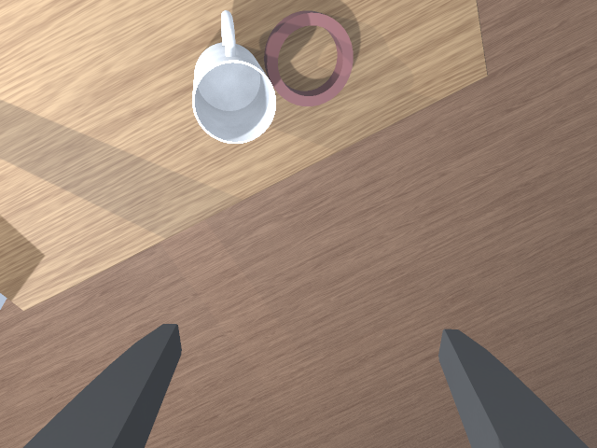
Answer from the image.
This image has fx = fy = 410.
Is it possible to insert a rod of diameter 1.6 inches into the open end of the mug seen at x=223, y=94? yep
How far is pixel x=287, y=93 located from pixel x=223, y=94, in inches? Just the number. 3.0
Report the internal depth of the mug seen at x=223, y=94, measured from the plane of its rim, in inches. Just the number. 3.9
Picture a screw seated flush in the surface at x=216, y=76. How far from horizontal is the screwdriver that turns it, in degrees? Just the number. 90
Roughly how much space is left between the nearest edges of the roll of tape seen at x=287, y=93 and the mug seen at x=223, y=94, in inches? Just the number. 0.2
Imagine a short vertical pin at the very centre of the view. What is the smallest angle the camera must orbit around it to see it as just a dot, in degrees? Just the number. 35
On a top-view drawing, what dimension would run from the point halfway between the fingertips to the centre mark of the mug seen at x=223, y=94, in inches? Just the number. 0.2
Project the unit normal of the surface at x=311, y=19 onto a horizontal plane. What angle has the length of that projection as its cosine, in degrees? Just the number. 90
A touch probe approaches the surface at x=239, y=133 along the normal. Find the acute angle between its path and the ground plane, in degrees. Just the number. 0
